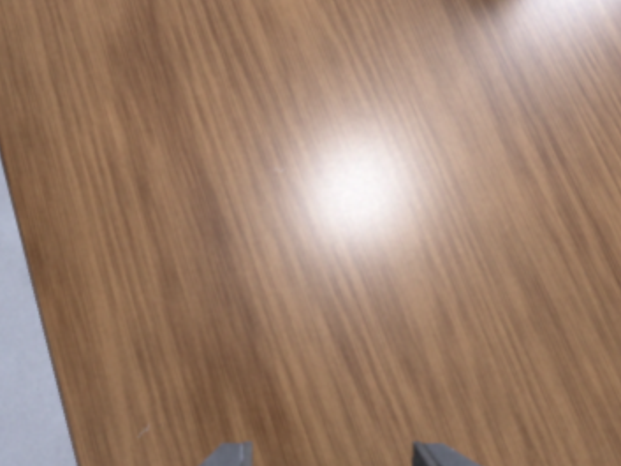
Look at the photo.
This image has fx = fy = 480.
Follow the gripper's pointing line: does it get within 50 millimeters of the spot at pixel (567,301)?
No.
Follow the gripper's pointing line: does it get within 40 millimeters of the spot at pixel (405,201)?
No.
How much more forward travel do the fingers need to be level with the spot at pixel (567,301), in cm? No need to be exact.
8 centimeters.
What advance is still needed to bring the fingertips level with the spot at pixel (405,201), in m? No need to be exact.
0.09 meters.
